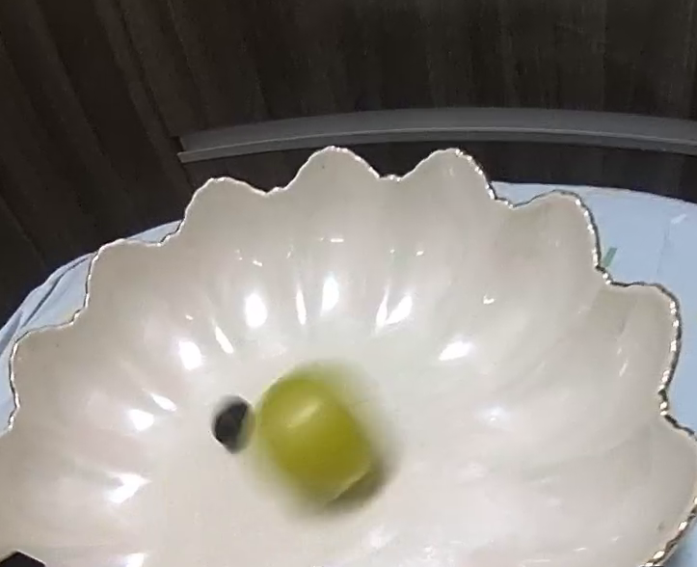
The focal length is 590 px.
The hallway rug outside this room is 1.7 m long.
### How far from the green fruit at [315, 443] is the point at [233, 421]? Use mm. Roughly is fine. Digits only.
70

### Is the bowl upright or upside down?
Upright

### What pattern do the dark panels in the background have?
Wood grain

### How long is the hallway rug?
The hallway rug is 1.7 m long.

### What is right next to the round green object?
A small dark object is right next to it.

